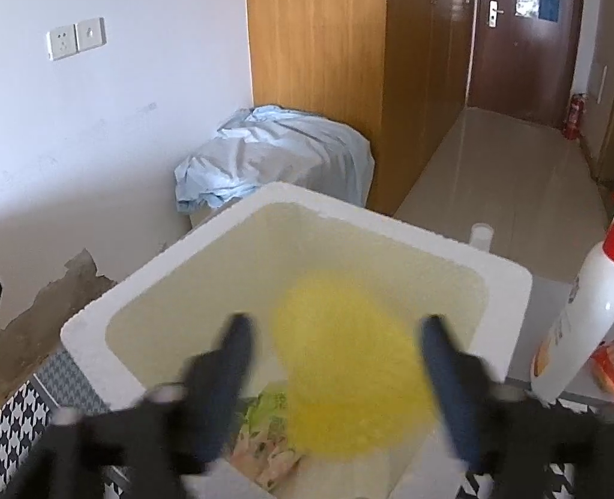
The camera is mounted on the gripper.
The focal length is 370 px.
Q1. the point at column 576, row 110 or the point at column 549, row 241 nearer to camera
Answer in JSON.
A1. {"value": "point at column 549, row 241"}

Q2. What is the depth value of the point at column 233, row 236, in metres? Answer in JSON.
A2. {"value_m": 0.21}

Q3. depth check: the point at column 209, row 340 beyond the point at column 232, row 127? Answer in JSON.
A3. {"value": false}

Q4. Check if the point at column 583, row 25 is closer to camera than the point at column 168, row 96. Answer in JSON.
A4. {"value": false}

